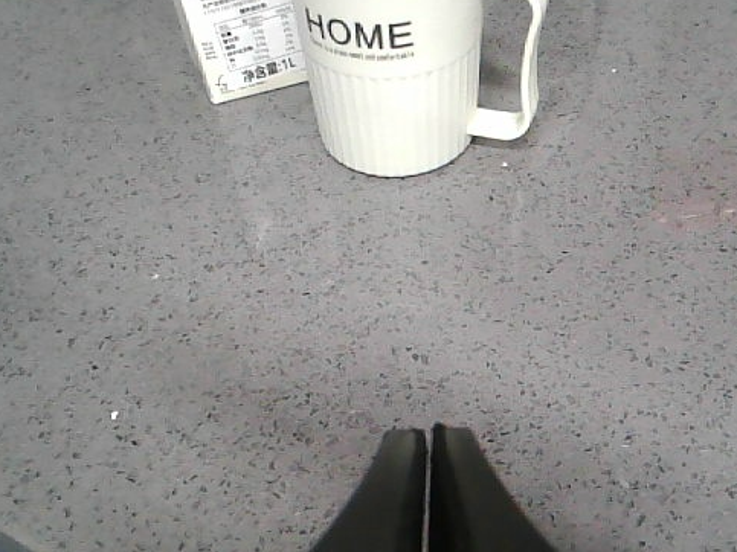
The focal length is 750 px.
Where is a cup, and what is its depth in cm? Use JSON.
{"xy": [388, 22], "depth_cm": 28.2}
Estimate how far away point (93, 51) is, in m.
0.413
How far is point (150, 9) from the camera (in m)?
0.436
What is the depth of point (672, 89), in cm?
38.5
